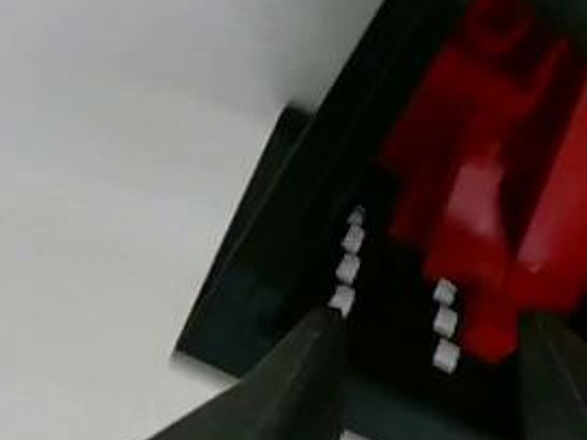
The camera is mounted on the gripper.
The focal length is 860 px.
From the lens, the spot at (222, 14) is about 26.8cm away.
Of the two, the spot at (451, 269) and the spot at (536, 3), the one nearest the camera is the spot at (536, 3).
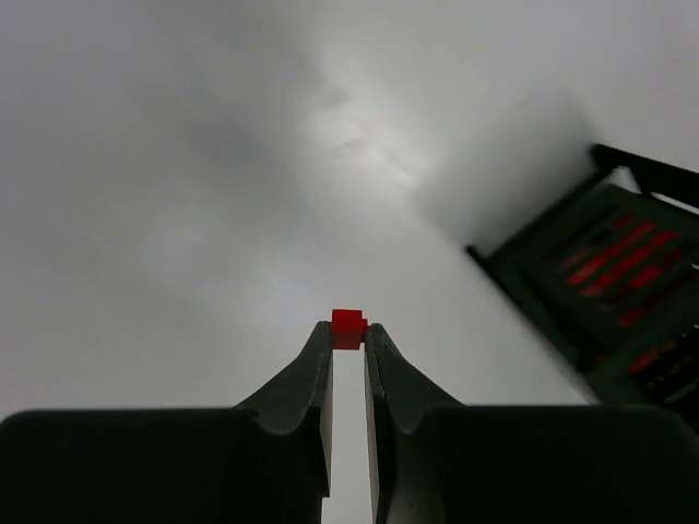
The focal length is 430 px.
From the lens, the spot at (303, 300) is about 28.5cm away.
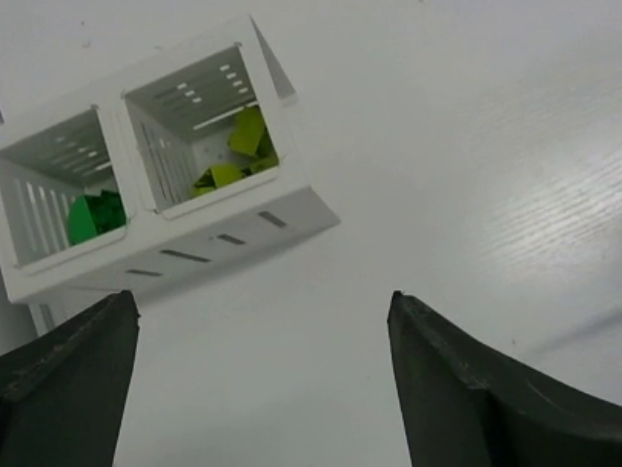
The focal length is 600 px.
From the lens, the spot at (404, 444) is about 40.7cm away.
